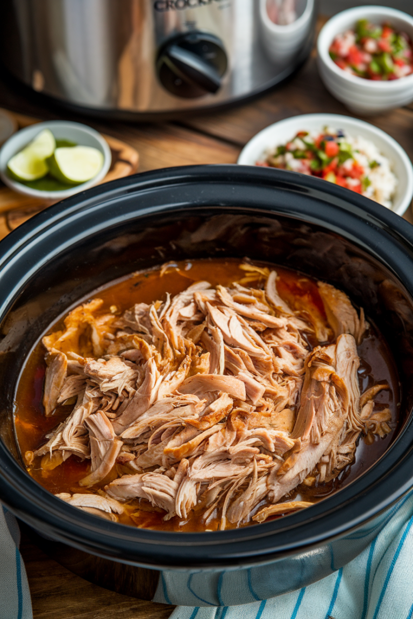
distance from camera to the rice with vegetables located at (x=338, y=163)? (Unit: mm) Tell me briefly. The rice with vegetables located at (x=338, y=163) appears at a camera distance of 813 mm.
distance from camera to the lime wedge located at (x=75, y=164)? (Unit: mm) Tell me briefly. The lime wedge located at (x=75, y=164) appears at a camera distance of 816 mm.
distance from camera to the crock pot control knob located at (x=192, y=64)? (Unit: mm) Tell me briefly. The crock pot control knob located at (x=192, y=64) appears at a camera distance of 782 mm.
distance from camera to the surface at (x=295, y=381)? (Unit: mm) Tell me briefly. The surface at (x=295, y=381) appears at a camera distance of 637 mm.
distance from camera to the surface at (x=72, y=333)? (Unit: mm) Tell me briefly. The surface at (x=72, y=333) appears at a camera distance of 676 mm.
distance from camera to the surface at (x=84, y=98)? (Unit: mm) Tell me briefly. The surface at (x=84, y=98) appears at a camera distance of 840 mm.
